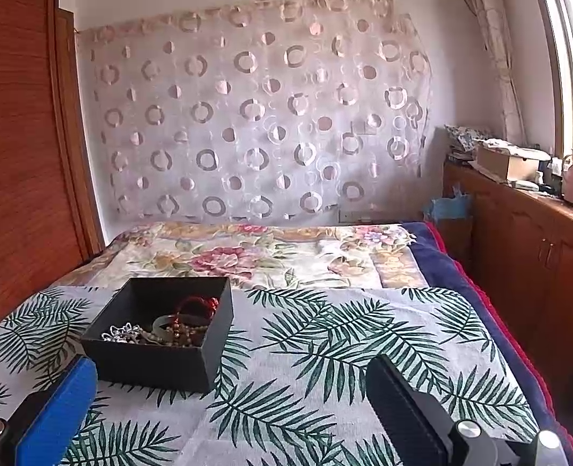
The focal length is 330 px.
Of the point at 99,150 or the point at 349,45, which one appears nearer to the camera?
the point at 349,45

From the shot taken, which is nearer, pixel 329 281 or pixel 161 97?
pixel 329 281

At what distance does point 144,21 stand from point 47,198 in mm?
1528

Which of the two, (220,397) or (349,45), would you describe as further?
(349,45)

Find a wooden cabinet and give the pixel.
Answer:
(555, 248)

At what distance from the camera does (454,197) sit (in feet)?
5.935

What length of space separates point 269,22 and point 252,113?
63.7 cm

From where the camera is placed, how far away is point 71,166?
1.210 m

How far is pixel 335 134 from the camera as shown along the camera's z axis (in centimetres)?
207.0

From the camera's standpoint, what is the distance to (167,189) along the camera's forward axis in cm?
219.8

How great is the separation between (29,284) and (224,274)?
740mm

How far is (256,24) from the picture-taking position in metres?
1.832

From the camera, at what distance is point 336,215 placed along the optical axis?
224.9 centimetres

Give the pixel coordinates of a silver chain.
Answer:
(120, 333)

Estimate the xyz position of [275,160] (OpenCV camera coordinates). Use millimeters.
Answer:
(-64, -477, 2138)

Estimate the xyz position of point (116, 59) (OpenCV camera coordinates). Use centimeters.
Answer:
(-112.2, -126.5, 186.5)

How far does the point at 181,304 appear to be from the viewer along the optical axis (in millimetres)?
372

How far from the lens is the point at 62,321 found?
1.234 ft

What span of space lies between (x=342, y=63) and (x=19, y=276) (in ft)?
6.789
